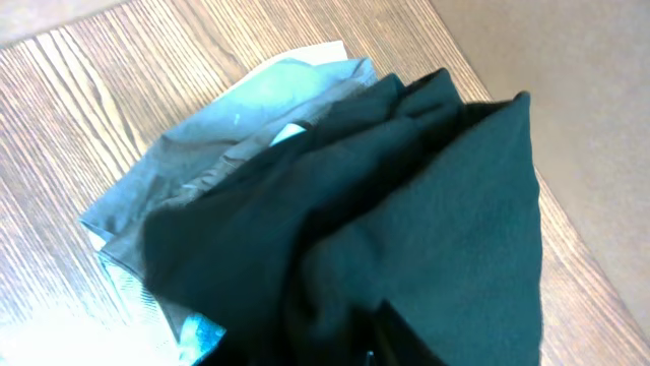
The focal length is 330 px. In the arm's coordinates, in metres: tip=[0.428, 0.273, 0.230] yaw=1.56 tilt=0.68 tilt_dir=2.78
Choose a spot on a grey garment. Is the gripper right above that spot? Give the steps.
Grey garment: at (197, 153)
Going straight down, the gripper lands at: (259, 259)
Offset right in the picture ≈ -0.056 m
Offset up in the picture ≈ 0.082 m
Picture right, in the arm's axes = (cos(yaw), sin(yaw)) = (cos(1.56), sin(1.56)) = (0.011, 1.000)
Picture up, in the arm's axes = (-sin(yaw), cos(yaw)) = (-1.000, 0.011)
Move = offset right × picture right + offset up × picture up = -0.056 × (0.011, 1.000) + 0.082 × (-1.000, 0.011) = (-0.083, -0.055) m
Target = tip + move = (0.428, 0.273) + (-0.083, -0.055) = (0.345, 0.218) m
Length of the move = √((-0.083)² + (-0.055)²) = 0.100 m
Lined up (within 0.02 m)? 0.100 ≥ 0.02, so no
